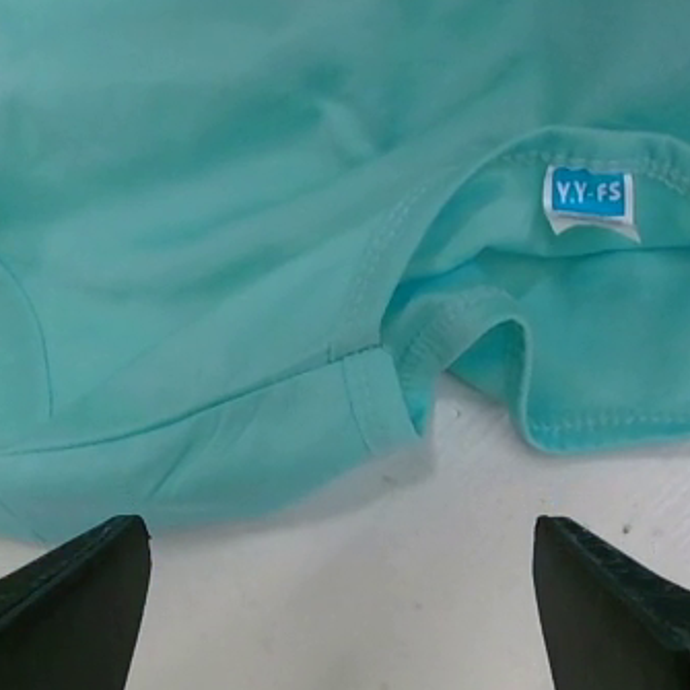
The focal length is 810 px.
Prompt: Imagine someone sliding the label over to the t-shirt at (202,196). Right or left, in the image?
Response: Left

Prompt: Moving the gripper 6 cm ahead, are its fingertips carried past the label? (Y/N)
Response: N

